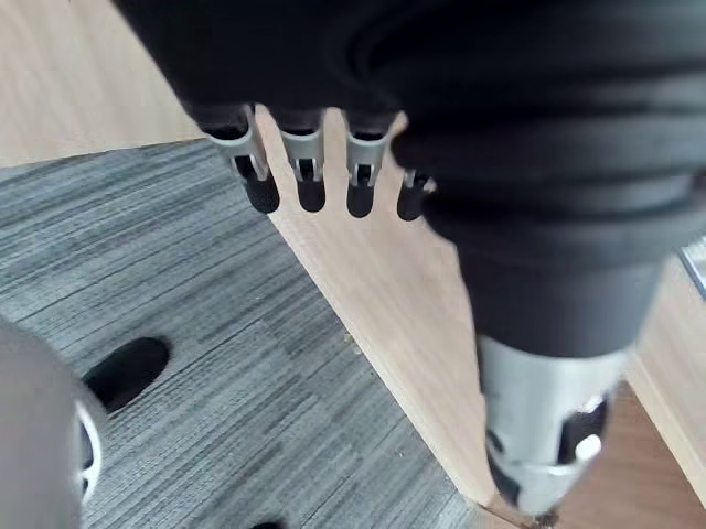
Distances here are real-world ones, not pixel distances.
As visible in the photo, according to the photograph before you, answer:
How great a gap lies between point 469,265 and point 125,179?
2.056 ft

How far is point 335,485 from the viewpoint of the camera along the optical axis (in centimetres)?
56.2

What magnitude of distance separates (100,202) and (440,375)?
60.4 cm

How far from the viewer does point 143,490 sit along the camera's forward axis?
45.9 centimetres

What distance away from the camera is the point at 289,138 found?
0.122 m

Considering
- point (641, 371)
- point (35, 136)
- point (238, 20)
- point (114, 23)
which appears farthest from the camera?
point (35, 136)

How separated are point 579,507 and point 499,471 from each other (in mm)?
584

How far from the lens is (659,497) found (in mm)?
422

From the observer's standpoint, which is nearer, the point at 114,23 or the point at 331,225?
the point at 114,23

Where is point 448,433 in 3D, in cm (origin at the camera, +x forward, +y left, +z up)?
(55.6, -14.6, -26.9)

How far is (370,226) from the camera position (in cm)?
57.2

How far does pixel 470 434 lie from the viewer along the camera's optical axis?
0.567 meters

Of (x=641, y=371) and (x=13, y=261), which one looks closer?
(x=641, y=371)

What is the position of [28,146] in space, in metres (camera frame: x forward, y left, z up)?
(0.400, 0.404, 0.154)

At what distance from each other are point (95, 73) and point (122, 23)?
0.234 ft

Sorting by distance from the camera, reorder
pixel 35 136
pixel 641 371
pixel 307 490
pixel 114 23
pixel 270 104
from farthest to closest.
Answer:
pixel 307 490 → pixel 35 136 → pixel 114 23 → pixel 641 371 → pixel 270 104

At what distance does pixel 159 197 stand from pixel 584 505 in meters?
0.797

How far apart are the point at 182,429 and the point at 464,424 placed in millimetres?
448

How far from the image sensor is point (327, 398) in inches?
23.03

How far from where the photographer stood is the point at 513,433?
2.44 inches

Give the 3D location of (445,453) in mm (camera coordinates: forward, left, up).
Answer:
(569, -143, -309)

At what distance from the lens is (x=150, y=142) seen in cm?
49.5
